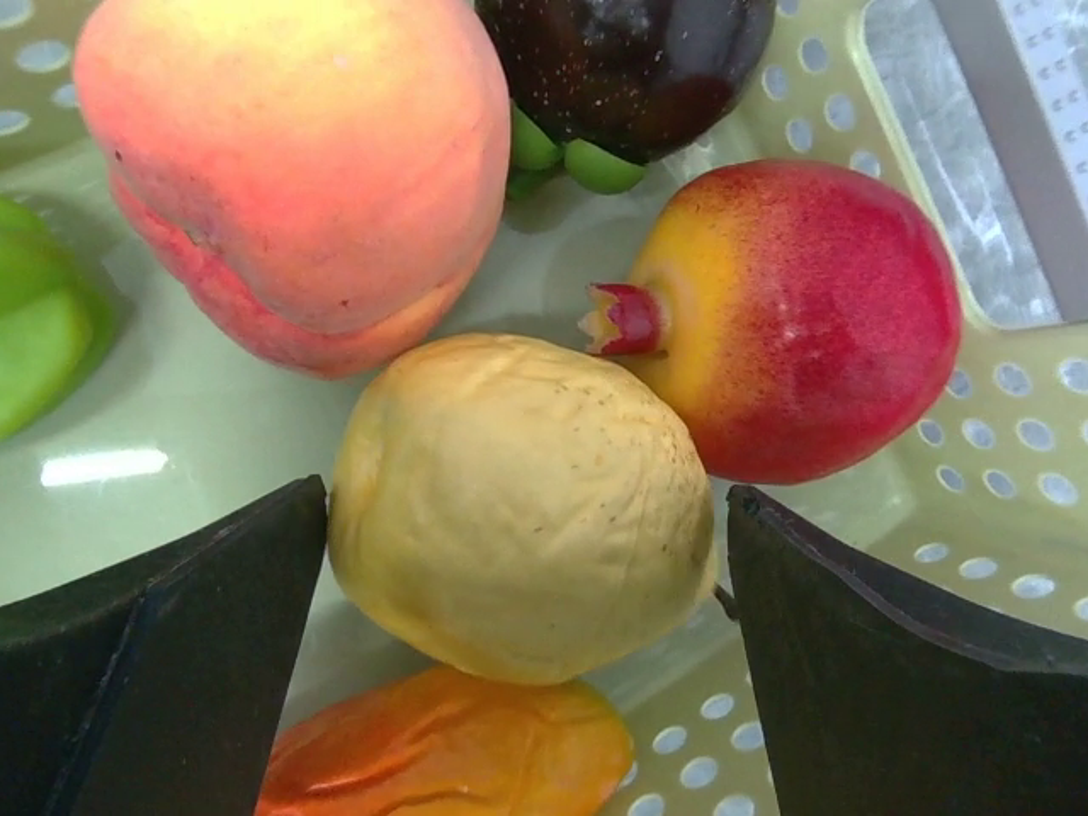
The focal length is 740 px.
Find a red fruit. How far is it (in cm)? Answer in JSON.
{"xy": [779, 318], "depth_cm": 14.2}
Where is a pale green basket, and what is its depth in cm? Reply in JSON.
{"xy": [1049, 500], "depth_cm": 17.9}
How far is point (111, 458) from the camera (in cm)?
16.9
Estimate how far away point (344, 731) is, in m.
0.151
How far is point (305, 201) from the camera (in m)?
0.108
